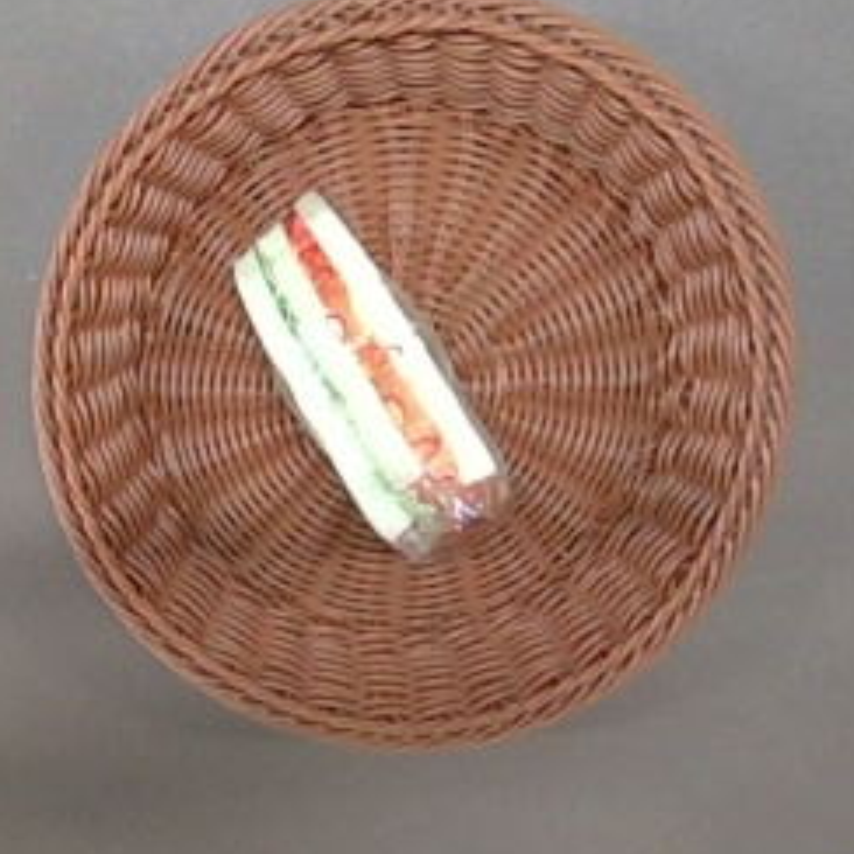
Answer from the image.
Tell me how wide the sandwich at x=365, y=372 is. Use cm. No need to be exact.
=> The width across the sandwich at x=365, y=372 works out to 5 cm.
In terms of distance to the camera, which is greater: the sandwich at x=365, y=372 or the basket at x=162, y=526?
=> Of the sandwich at x=365, y=372 and the basket at x=162, y=526, the more remote from the camera is the basket.
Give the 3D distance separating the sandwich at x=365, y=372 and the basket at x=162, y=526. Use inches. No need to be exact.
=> Taking depth into account, the sandwich at x=365, y=372 and the basket at x=162, y=526 are 5 in apart.
